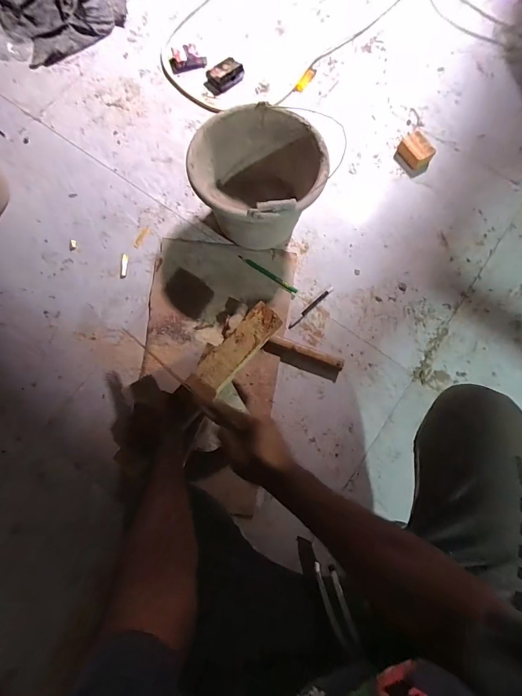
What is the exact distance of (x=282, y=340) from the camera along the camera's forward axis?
2.549 feet

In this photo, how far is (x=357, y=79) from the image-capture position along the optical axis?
1.008m

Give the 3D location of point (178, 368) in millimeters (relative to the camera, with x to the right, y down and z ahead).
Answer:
(-163, 40, 686)

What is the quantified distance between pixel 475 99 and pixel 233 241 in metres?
0.820

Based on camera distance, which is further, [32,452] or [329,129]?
[329,129]

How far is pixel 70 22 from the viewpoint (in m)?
1.026

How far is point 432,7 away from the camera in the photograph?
1071mm

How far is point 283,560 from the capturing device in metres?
0.712

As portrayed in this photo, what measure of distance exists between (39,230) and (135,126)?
38.9 centimetres

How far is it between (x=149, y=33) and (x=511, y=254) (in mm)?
1206

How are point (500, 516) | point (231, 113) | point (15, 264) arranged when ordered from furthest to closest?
point (15, 264), point (231, 113), point (500, 516)

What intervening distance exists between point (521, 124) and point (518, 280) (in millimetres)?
468

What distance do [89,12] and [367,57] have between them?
840 mm

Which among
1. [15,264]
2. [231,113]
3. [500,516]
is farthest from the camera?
[15,264]

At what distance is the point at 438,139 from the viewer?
0.949m

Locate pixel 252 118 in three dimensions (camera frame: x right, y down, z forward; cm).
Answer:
(-1.9, -50.7, 76.8)

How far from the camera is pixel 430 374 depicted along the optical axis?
0.803 metres

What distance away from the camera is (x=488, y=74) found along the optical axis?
101.2cm

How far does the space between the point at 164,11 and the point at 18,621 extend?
1681 mm

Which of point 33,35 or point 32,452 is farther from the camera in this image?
point 33,35

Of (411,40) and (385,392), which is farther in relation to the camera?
(411,40)

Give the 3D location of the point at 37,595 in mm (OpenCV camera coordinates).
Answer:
(-499, 553, 775)

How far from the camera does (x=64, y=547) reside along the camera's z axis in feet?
2.666
